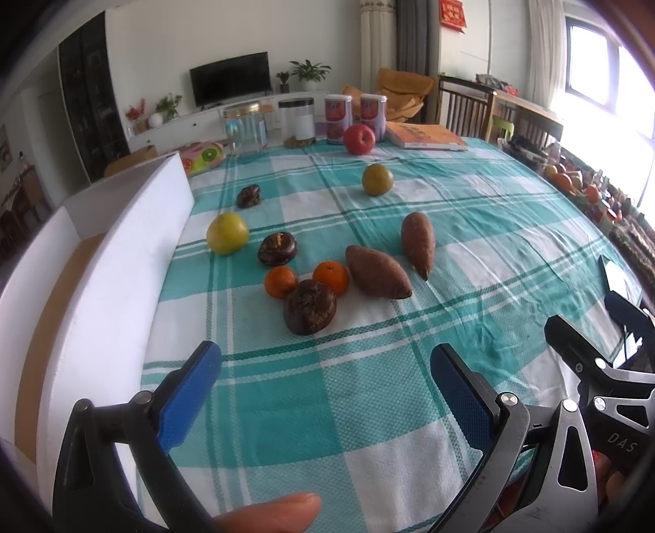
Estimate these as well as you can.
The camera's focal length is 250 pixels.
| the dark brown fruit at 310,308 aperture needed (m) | 0.050 |
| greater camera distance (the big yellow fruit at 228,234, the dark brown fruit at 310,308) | big yellow fruit |
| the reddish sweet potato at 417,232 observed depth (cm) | 26.0 |
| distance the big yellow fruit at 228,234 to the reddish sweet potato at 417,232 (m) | 0.211 |
